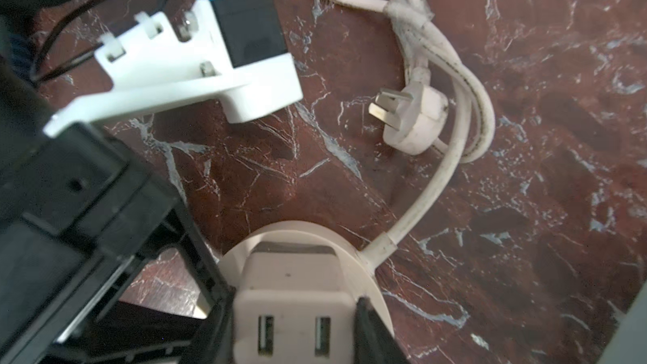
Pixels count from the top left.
The plug located at (411, 110) sits 0.146 m from the camera.
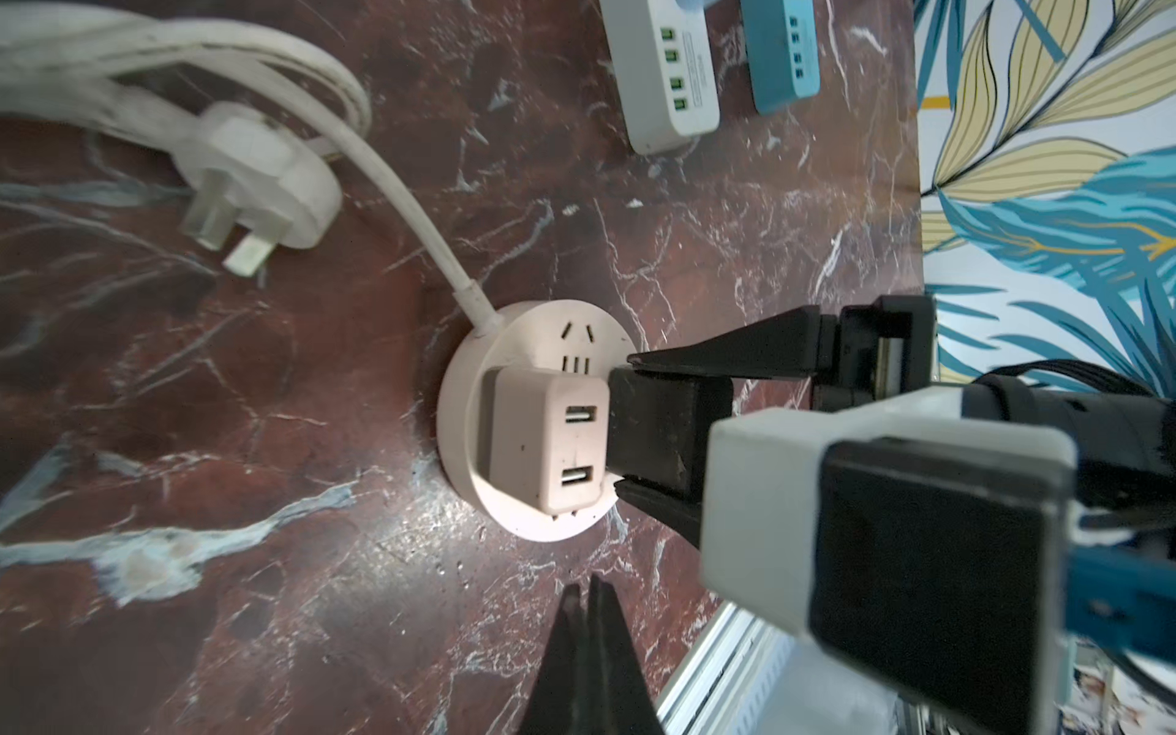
The beige cube socket located at (549, 440) sits 0.121 m from the camera.
